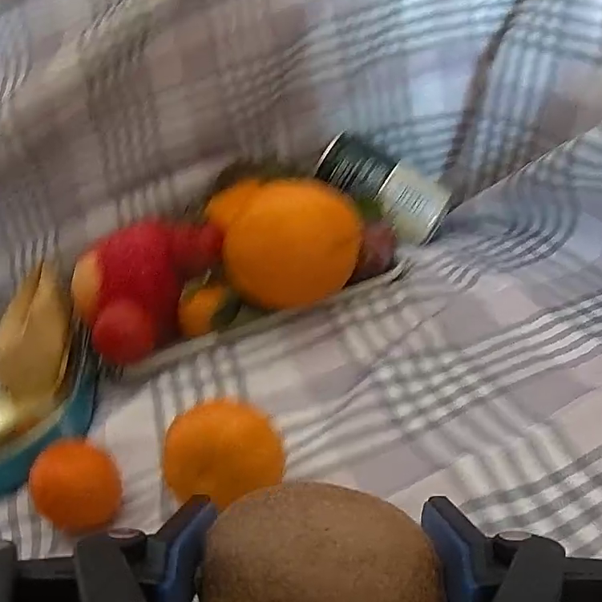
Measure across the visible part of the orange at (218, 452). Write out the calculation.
True size ≈ 4.3 cm
Edge pixels: (164, 478), (273, 427)
Apparent size = sqrt((273 - 164)^2 + (478 - 427)^2) = 120 px
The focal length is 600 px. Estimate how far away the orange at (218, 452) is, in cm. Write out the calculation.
Depth = focal length * true size / apparent size = 600 * 4.3 / 120 = 21.5 cm
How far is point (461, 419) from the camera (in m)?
0.225
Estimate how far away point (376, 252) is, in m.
0.330
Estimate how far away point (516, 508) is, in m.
0.176
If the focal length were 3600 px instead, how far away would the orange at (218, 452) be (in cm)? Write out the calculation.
Depth = focal length * true size / apparent size = 3600 * 4.3 / 120 = 129.0 cm
